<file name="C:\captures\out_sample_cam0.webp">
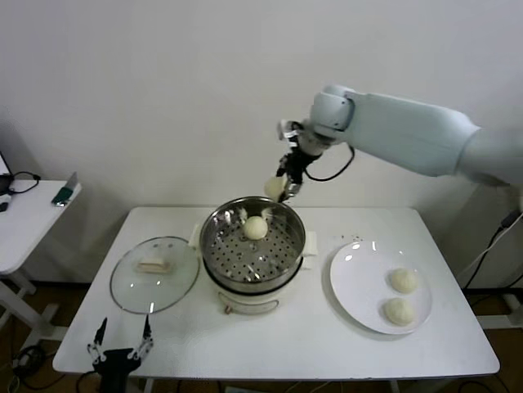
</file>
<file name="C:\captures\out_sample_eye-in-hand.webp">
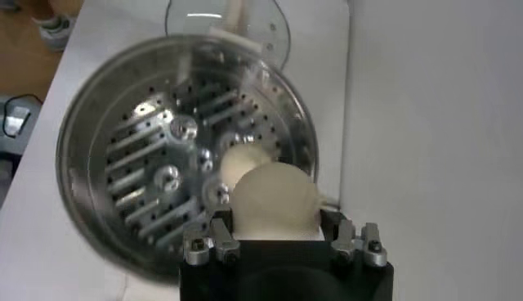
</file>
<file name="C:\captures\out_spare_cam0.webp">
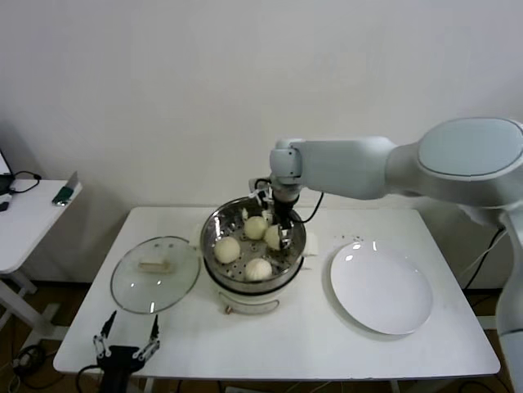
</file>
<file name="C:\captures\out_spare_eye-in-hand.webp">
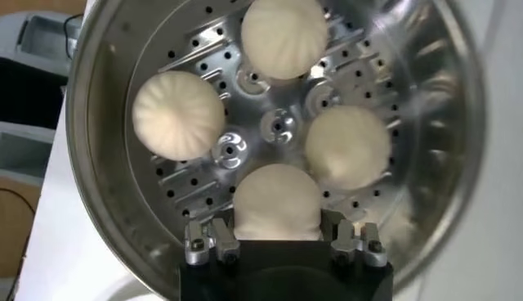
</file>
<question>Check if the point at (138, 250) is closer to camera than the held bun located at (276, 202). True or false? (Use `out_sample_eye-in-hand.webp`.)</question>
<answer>false</answer>
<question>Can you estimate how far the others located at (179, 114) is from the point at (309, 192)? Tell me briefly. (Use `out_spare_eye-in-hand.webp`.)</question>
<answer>Looks like 12.4 cm.</answer>
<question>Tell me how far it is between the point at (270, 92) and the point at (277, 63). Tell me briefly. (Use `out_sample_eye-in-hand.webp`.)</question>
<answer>They're about 25.3 cm apart.</answer>
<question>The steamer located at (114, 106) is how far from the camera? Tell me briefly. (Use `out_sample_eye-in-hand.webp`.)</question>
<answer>The steamer located at (114, 106) sits about 36.7 cm away.</answer>
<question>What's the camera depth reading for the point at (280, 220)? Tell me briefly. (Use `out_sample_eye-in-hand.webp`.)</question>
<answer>21.2 cm, roughly.</answer>
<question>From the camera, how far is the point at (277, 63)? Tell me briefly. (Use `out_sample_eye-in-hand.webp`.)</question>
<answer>62.2 cm, roughly.</answer>
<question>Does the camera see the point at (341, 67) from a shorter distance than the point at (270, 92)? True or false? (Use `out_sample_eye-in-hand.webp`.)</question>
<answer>false</answer>
